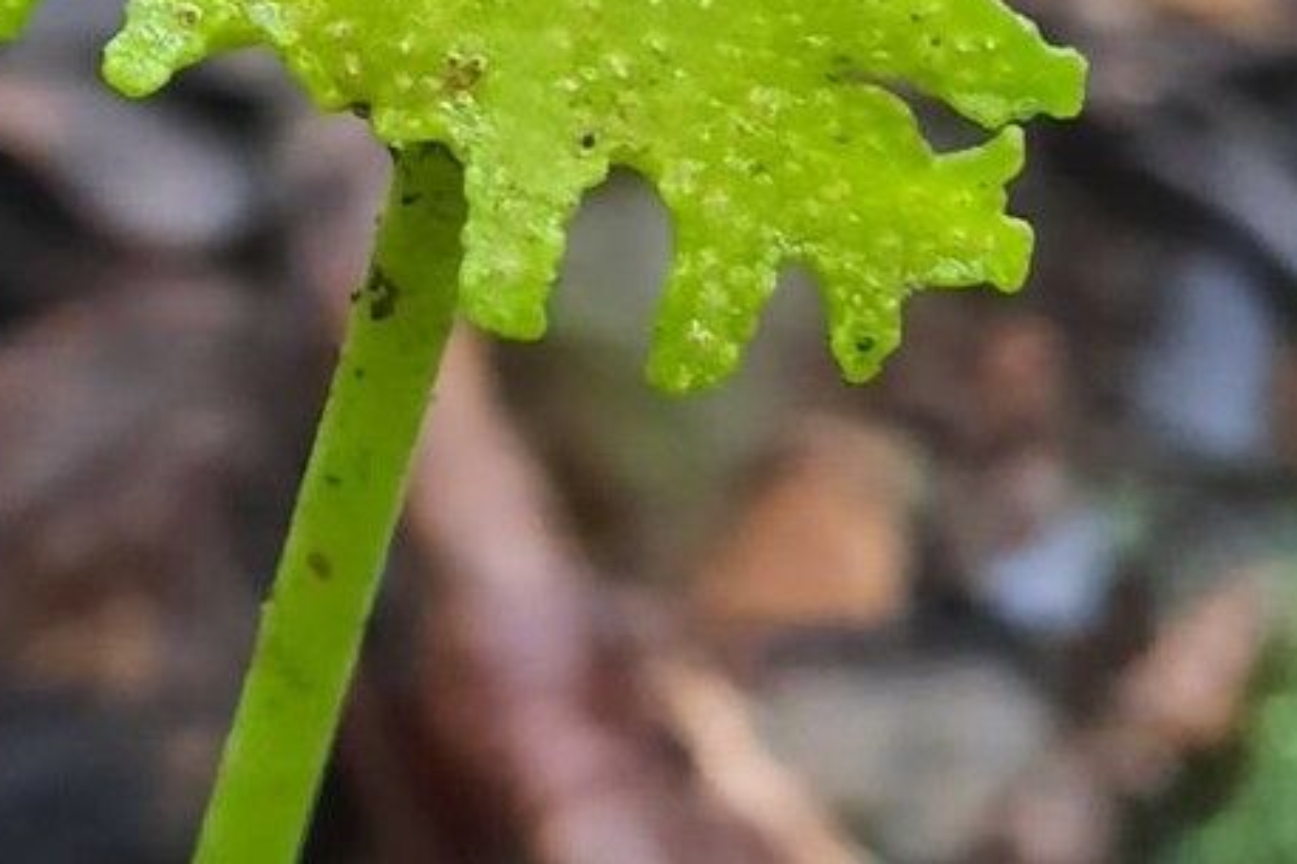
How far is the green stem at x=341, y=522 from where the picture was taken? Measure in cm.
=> around 11.9 cm
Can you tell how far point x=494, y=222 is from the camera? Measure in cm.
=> around 11.0 cm
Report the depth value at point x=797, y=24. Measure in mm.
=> around 112 mm
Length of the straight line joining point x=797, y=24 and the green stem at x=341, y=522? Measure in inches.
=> around 0.8 in
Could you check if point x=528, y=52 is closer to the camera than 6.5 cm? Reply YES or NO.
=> NO
